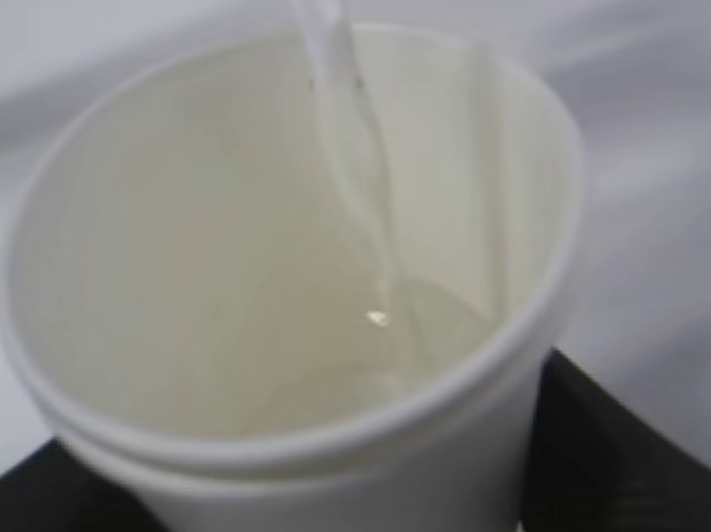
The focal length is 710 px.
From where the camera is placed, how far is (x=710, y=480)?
77 millimetres

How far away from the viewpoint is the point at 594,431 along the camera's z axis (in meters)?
0.089

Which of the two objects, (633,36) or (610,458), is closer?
(610,458)

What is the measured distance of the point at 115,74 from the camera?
0.426 meters

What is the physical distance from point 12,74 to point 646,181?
40.9 centimetres

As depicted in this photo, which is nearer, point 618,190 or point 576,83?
point 618,190

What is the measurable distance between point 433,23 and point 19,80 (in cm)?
27.4

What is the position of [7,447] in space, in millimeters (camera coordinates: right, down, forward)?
(-119, 62, 248)

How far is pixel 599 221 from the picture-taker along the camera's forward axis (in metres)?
0.245

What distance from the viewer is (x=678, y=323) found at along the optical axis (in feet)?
0.690

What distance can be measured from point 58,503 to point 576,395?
63 millimetres

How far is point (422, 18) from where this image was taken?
37.2 centimetres

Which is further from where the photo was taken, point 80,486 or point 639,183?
point 639,183

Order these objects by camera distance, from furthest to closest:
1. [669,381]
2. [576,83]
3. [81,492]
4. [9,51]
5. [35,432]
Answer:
[9,51]
[576,83]
[35,432]
[669,381]
[81,492]

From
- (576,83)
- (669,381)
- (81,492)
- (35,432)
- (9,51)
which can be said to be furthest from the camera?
(9,51)

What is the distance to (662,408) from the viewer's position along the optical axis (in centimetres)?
19.4

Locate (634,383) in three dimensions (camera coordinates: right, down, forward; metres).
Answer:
(0.078, 0.033, 0.201)

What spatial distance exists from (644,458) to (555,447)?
0.75 inches

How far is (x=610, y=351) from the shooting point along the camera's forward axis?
21.0 centimetres

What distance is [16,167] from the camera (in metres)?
0.382

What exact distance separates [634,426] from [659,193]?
7.04 inches

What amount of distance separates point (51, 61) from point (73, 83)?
48mm

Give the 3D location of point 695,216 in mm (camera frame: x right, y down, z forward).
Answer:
(112, -16, 235)
